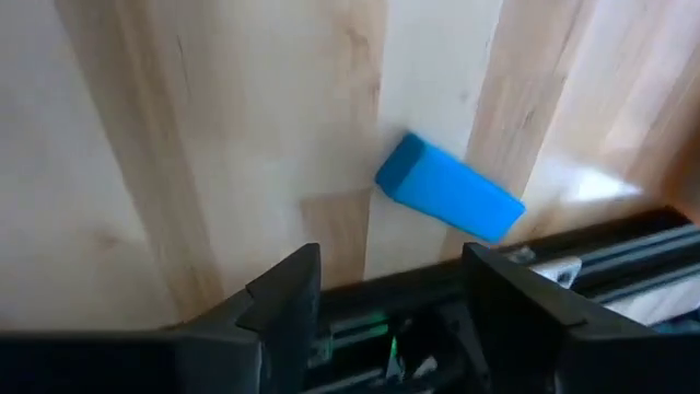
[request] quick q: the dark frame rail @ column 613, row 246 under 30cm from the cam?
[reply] yes
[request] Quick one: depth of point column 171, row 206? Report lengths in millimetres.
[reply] about 120mm
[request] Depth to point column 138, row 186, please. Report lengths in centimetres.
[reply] about 11.3cm
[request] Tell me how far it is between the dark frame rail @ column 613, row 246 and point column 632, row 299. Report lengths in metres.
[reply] about 0.065m
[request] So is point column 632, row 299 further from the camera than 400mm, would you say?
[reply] no
